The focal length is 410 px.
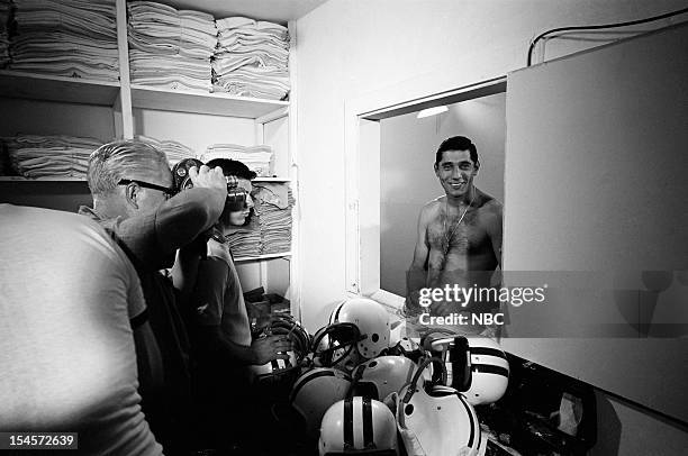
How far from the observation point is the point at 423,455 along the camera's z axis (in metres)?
1.11

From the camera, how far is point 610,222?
872 millimetres

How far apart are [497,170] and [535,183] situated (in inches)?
66.1

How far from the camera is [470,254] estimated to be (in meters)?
1.97

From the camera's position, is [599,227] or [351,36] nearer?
[599,227]

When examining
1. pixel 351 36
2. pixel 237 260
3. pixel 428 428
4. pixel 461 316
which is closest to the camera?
pixel 428 428

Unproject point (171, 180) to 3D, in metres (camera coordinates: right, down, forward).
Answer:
(-0.53, -0.15, 1.25)

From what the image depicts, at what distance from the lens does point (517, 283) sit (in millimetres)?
1078

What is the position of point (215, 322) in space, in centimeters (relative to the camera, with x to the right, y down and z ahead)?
(-44, 33, 140)

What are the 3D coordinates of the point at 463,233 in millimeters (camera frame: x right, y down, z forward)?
(596, 25, 2023)

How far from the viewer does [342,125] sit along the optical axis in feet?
6.66

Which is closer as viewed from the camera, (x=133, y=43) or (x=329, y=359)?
(x=329, y=359)

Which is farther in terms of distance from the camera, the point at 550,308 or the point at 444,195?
the point at 444,195

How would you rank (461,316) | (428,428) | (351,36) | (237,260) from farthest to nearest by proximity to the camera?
1. (237,260)
2. (351,36)
3. (461,316)
4. (428,428)

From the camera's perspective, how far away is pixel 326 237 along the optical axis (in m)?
2.23

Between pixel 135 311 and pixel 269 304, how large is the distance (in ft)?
5.66

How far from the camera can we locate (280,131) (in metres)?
2.53

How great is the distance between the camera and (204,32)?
2.12 meters

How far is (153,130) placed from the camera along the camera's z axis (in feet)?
7.61

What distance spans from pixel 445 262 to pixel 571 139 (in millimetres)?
1170

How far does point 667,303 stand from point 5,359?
1.16 meters

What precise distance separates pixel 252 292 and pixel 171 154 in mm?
973

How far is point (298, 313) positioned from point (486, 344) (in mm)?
1448
